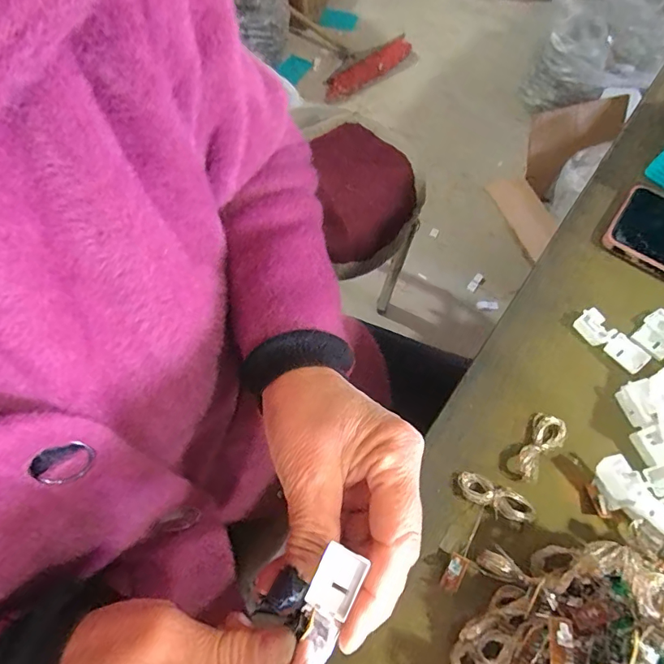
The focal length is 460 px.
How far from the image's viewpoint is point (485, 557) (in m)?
0.282

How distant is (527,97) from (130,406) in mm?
1579

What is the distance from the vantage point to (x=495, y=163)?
1363mm

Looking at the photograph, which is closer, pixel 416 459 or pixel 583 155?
pixel 416 459

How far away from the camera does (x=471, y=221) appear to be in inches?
48.89

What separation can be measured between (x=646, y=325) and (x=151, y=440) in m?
0.372

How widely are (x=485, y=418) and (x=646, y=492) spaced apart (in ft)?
0.351

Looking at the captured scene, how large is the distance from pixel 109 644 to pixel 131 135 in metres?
0.214

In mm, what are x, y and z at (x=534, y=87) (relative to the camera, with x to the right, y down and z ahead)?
(621, -750, 1405)

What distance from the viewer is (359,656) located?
10.62 inches

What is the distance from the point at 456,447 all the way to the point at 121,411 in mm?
219

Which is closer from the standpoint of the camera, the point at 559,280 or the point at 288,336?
the point at 288,336

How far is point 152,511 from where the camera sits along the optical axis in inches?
11.76

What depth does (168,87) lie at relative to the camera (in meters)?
0.183

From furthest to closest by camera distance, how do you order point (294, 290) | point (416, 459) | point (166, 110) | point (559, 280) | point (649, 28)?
1. point (649, 28)
2. point (559, 280)
3. point (294, 290)
4. point (416, 459)
5. point (166, 110)

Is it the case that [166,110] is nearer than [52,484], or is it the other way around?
[166,110]

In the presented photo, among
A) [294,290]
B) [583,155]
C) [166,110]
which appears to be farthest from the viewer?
[583,155]

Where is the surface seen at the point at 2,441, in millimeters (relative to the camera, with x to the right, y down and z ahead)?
(-129, 43, 180)

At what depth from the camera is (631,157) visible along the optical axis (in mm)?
442

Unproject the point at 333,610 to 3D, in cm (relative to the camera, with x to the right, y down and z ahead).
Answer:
(0.1, 12.0, 19.8)

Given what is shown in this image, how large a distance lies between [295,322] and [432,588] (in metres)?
0.187

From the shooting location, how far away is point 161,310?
230mm

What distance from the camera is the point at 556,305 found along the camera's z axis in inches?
14.51
